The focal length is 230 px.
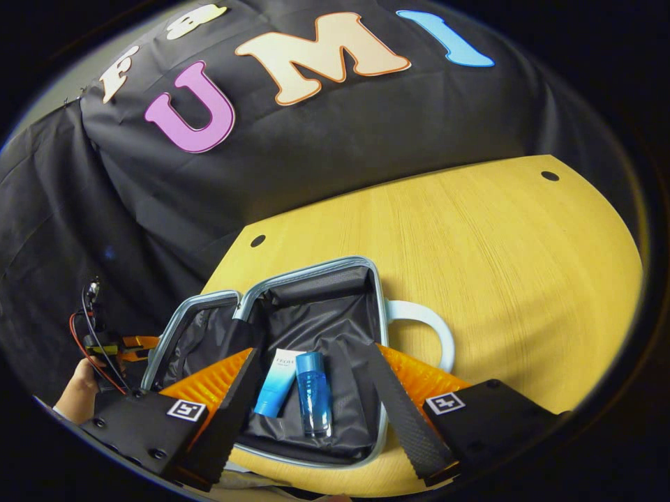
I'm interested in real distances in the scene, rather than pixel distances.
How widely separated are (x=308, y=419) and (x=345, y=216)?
1.706 feet

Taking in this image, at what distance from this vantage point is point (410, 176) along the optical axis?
62.3 centimetres

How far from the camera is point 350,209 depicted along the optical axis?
23.91 inches

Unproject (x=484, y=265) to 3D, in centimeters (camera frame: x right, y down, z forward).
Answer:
(25.8, 2.5, 32.0)

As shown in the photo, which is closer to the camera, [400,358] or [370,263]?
[400,358]

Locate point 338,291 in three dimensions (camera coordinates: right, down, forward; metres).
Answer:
(0.006, 0.075, 0.365)

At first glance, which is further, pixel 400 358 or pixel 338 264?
pixel 338 264

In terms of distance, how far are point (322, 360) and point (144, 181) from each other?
0.890 m

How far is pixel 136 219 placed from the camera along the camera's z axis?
2.140ft

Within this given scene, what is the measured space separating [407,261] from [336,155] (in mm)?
387

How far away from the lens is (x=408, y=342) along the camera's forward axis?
28.2cm

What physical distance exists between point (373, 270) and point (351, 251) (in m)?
0.172

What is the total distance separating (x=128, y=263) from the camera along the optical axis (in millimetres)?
586

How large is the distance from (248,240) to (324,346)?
0.511 m

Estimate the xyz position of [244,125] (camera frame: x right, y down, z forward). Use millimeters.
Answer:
(-234, -396, 484)

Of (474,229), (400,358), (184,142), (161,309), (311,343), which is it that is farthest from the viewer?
(161,309)

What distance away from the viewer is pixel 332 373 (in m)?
0.268

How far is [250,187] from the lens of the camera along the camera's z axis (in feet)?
2.092

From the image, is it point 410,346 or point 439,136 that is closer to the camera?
point 410,346

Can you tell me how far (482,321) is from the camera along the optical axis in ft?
0.837

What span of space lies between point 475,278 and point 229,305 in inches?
17.93

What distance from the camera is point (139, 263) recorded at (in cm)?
62.9

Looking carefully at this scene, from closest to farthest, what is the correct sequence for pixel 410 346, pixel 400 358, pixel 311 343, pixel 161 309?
pixel 400 358
pixel 410 346
pixel 311 343
pixel 161 309
